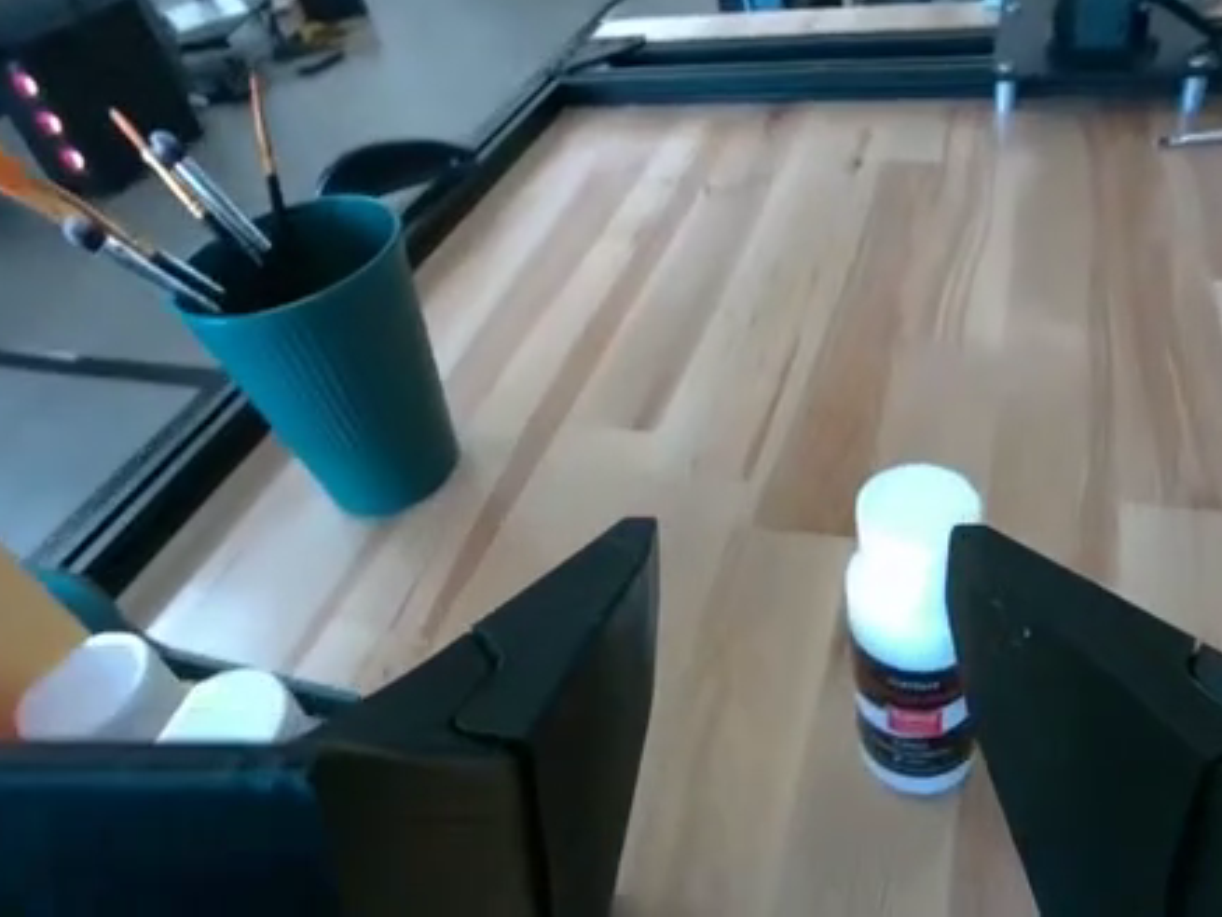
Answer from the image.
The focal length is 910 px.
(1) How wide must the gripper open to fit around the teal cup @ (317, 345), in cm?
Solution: 6.4 cm wide.
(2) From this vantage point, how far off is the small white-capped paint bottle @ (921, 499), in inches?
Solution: Approximately 7.8 in.
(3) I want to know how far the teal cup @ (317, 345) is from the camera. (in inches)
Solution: Estimated at 11.8 in.
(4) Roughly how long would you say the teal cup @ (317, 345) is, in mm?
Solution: Roughly 121 mm at its longest.
